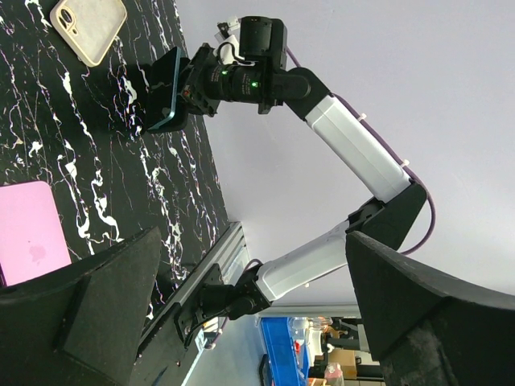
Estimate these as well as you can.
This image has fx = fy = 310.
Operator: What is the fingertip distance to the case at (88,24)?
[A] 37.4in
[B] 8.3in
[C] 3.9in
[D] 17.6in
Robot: D
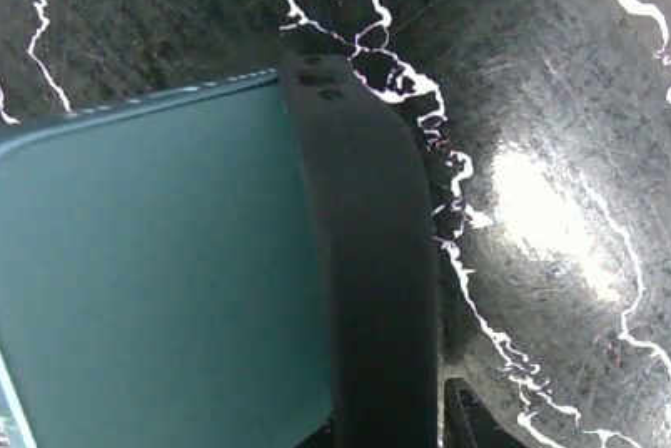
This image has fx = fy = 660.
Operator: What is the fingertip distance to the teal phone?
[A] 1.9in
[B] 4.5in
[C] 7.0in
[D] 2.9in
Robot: D
